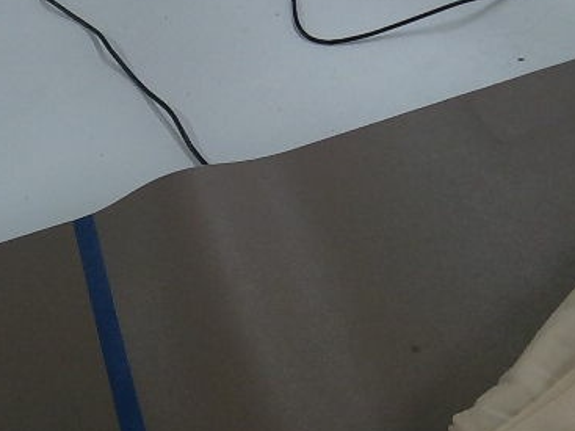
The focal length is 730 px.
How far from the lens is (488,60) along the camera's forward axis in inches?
20.82

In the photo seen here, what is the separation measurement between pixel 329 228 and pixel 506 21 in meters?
0.295

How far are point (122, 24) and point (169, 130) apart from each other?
119 millimetres

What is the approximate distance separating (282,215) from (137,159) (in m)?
0.190

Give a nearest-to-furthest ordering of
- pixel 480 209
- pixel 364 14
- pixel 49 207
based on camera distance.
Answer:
pixel 480 209
pixel 49 207
pixel 364 14

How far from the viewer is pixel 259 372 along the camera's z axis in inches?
11.85

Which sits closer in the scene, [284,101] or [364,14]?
[284,101]

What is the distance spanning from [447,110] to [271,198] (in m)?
0.100

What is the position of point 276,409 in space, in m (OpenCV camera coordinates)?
(-0.004, 0.078, 0.292)

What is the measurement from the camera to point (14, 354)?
1.016 feet

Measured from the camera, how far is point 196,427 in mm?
290

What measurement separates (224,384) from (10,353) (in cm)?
9.6

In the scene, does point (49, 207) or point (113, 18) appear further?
point (113, 18)

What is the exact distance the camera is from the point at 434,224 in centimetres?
33.5

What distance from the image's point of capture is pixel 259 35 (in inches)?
21.80

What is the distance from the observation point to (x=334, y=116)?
0.507 m

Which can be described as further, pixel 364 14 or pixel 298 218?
pixel 364 14

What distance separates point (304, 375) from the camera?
0.300m

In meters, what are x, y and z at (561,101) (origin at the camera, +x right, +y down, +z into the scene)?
(0.134, -0.056, 0.369)

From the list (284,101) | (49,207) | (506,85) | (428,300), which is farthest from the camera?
(284,101)

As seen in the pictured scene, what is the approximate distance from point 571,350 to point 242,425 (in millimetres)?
133

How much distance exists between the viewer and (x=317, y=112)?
1.674 feet

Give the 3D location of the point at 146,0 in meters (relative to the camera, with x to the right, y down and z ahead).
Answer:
(-0.114, -0.173, 0.581)
